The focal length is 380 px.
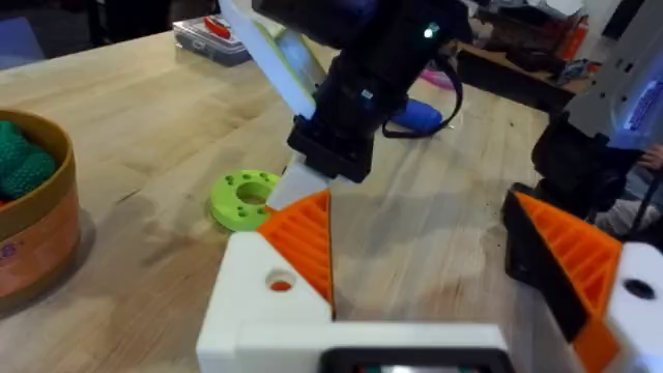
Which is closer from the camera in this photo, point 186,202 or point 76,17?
point 186,202

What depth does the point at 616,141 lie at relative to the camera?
36.2cm

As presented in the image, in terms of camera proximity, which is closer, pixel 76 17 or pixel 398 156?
pixel 398 156

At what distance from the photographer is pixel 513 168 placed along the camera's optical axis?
61.0 centimetres

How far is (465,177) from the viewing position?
55.6cm

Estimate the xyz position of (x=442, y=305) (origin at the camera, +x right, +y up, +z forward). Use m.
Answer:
(0.109, -0.110, 0.360)

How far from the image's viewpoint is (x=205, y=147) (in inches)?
18.80

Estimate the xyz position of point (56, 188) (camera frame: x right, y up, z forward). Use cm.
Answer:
(-18.0, 0.2, 24.9)

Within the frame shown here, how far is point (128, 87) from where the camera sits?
0.555m

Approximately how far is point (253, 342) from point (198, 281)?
26.0cm

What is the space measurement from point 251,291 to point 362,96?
0.182 metres

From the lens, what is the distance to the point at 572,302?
0.121 meters

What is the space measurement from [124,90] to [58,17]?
312.4 cm

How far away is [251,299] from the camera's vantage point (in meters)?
0.099

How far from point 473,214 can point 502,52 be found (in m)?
1.708

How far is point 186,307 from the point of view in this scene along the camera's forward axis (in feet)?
0.997

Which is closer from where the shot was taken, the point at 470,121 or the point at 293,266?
the point at 293,266
